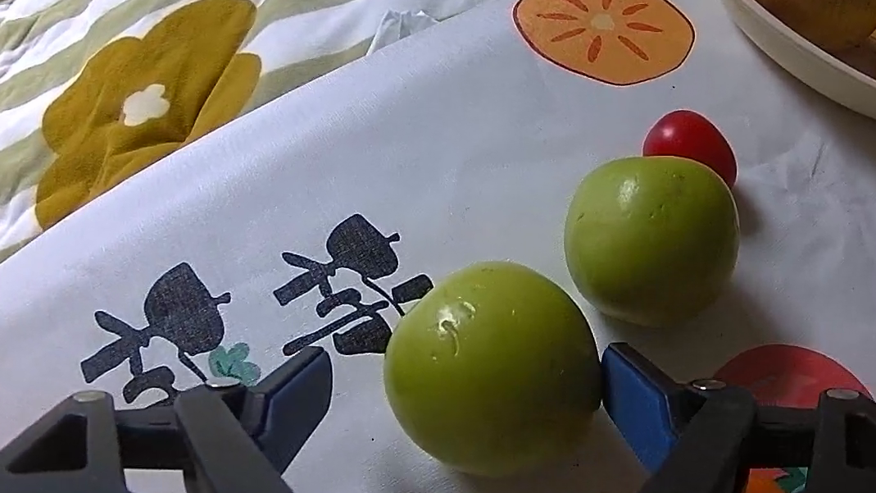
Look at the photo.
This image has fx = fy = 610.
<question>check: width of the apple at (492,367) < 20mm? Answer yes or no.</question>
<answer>no</answer>
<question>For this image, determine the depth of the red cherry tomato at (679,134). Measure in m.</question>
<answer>Close to 0.207m.</answer>
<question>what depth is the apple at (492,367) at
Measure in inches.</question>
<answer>5.1in.</answer>
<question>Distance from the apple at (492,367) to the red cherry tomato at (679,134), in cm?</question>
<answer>I'd say 12.1cm.</answer>
